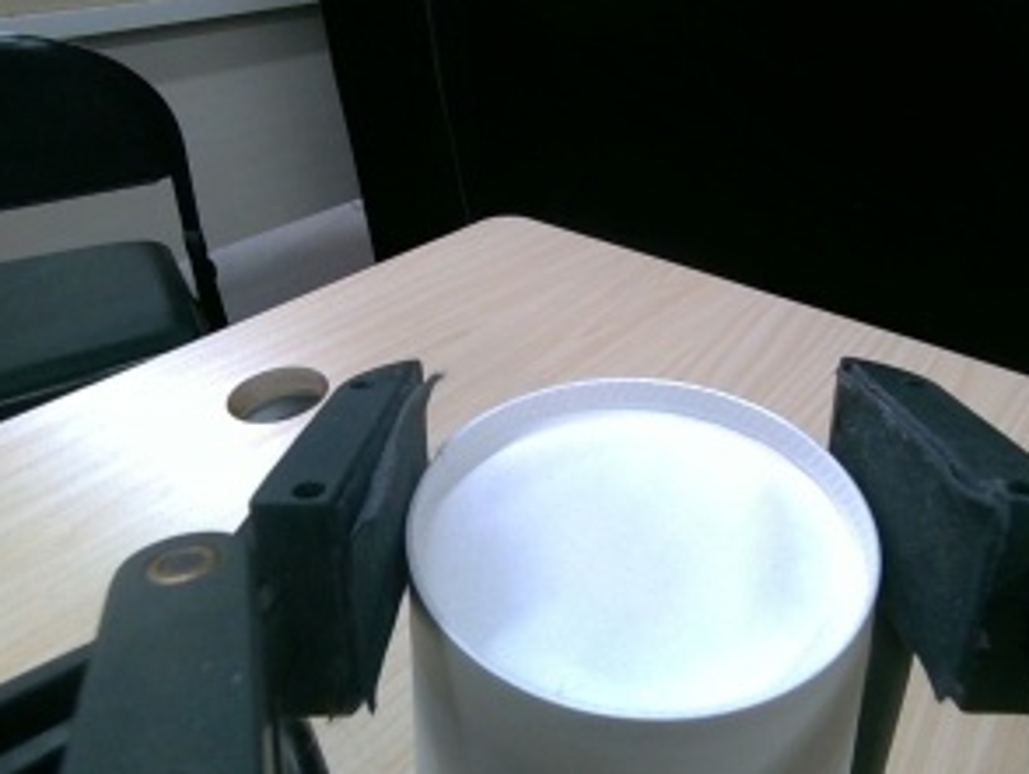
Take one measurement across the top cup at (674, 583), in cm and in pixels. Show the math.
Actual span ≈ 4.9 cm
Edges: (414, 583), (876, 583)
Span in pixels = 876 − 414 = 462 px
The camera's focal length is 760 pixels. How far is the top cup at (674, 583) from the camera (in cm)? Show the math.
Distance = focal length × actual span / span in pixels = 760 × 4.9 / 462 = 8.1 cm
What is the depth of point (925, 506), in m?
0.081
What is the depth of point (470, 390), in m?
0.382
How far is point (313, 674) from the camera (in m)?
0.073
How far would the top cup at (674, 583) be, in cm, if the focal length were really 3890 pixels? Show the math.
Distance = focal length × actual span / span in pixels = 3890 × 4.9 / 462 = 41.3 cm
